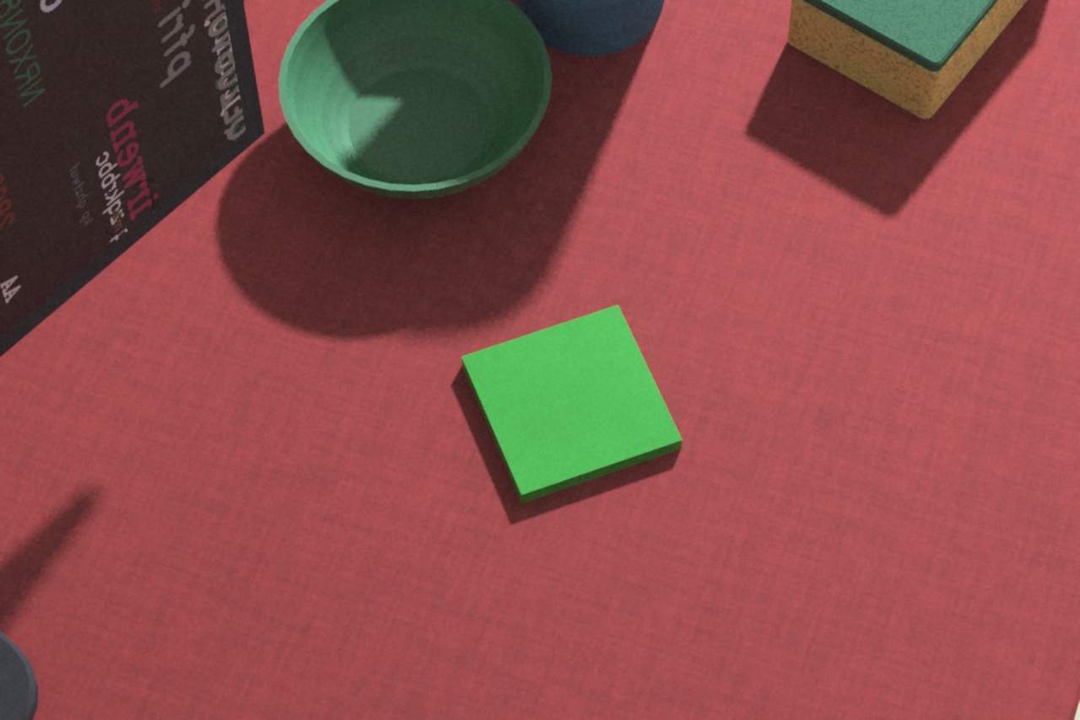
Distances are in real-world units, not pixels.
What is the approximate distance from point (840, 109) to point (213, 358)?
28.1 centimetres

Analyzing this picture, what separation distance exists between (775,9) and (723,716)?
329mm

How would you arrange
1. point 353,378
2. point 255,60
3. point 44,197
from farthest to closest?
point 255,60
point 353,378
point 44,197

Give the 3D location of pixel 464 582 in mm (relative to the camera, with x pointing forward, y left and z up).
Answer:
(1011, 28, -83)

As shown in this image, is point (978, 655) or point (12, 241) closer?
point (12, 241)

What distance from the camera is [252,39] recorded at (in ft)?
3.760

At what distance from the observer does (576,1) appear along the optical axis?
110.0 cm

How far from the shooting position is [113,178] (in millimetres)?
956

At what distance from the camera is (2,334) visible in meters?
0.961

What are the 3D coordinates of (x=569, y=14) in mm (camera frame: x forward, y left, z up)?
(1110, -12, 142)

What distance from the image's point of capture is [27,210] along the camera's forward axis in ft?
3.036

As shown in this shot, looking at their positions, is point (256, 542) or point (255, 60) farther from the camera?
point (255, 60)

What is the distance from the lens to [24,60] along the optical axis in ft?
2.860

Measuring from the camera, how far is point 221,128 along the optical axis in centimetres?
99.3

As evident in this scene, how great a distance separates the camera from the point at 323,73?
3.658 feet

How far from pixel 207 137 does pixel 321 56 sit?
13.6 cm

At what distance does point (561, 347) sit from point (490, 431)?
0.044m
